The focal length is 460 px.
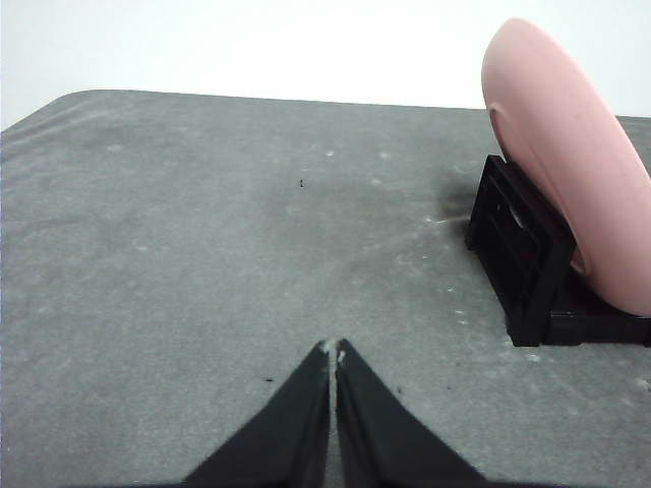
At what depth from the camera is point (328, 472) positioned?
0.22m

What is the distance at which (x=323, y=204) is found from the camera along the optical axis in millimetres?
434

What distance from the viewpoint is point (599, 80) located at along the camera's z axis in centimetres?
69.9

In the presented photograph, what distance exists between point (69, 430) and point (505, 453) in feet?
0.70

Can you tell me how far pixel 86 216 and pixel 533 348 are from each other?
364 mm

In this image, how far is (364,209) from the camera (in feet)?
1.41

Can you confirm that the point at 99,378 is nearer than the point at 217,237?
Yes

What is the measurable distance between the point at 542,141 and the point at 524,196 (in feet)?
0.22

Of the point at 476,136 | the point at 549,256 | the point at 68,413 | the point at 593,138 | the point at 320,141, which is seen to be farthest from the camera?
the point at 476,136

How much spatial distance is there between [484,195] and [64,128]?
49.8cm

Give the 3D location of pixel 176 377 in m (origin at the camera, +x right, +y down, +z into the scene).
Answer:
(-0.087, 0.074, 0.258)

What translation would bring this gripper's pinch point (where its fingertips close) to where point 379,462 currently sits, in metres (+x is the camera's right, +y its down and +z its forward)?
(0.006, 0.003, -0.053)

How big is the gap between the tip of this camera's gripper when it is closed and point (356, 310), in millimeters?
191

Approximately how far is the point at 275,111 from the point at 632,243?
0.53 meters

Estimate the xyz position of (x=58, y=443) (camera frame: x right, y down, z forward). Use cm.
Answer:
(-13.2, 9.5, 22.1)

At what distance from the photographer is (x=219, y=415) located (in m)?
0.24

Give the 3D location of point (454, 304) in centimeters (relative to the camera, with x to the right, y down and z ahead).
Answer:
(8.4, 4.2, 32.4)

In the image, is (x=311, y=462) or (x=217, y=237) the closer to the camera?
(x=311, y=462)

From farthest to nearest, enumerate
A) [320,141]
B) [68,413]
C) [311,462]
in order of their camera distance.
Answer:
[320,141] → [68,413] → [311,462]

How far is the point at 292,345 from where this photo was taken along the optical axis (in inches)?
11.12

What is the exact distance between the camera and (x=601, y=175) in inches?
8.61

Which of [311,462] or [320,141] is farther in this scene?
[320,141]

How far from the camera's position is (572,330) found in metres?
0.29

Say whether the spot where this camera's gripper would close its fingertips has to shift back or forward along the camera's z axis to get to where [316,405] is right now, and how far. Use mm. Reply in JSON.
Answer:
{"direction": "back", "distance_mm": 32}

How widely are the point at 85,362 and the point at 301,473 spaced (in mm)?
229

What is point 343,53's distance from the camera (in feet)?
2.21

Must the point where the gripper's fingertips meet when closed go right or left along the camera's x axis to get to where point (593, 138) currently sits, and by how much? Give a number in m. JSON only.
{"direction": "right", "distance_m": 0.118}
